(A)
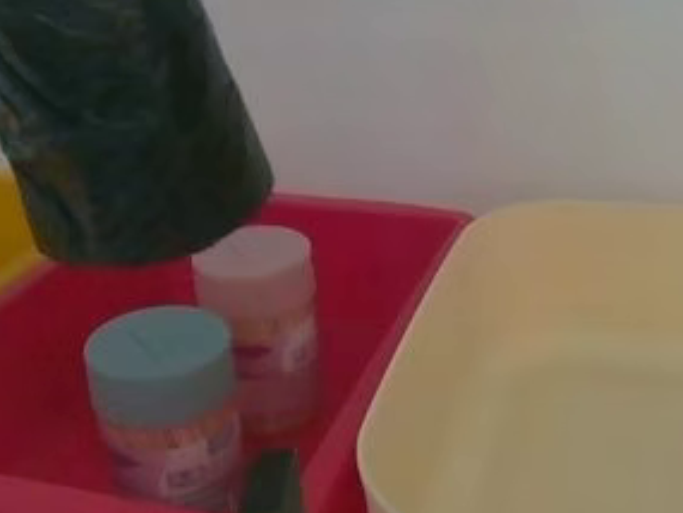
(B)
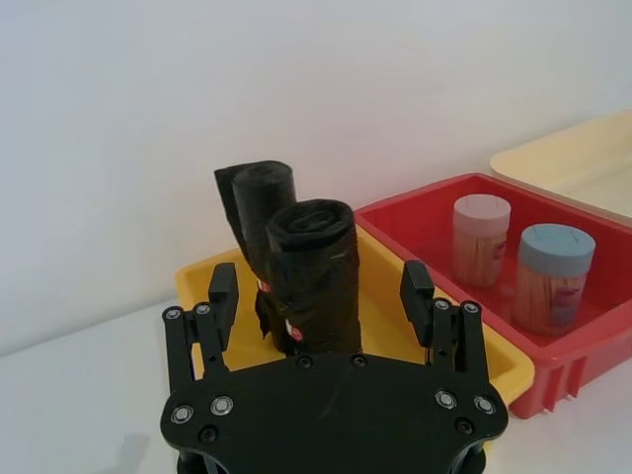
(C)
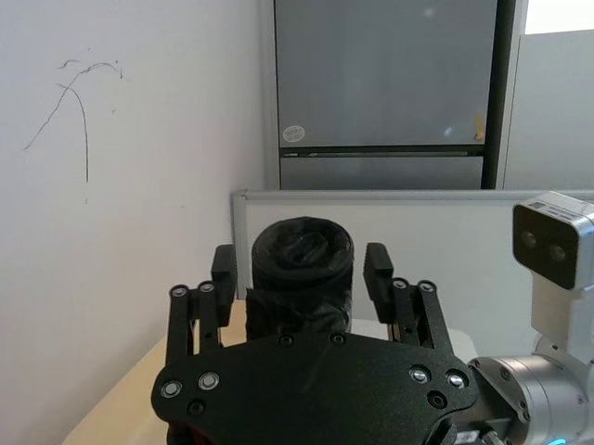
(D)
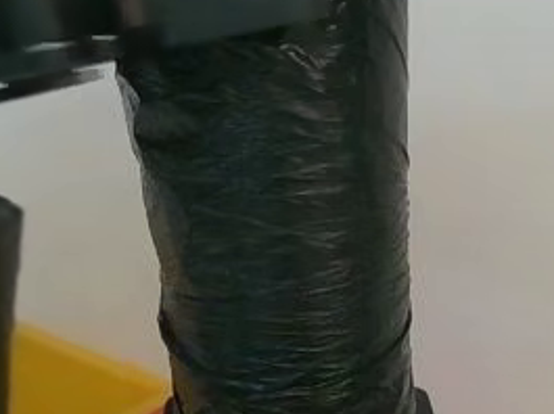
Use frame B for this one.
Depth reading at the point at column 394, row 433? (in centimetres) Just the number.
9.9
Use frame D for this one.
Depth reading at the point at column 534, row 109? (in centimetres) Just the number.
41.3
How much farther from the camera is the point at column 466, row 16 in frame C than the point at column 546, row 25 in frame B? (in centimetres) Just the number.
59.2
